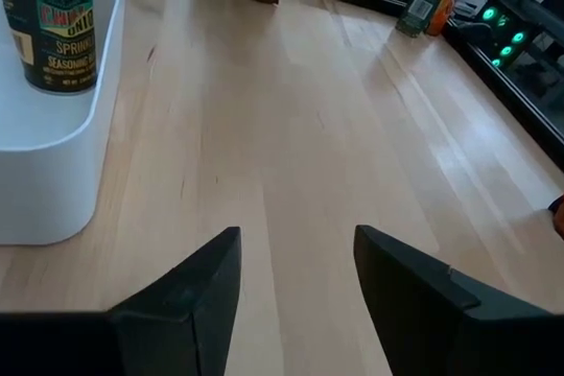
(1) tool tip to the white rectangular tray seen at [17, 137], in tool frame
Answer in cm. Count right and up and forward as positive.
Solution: -16.7, 0.9, 11.9
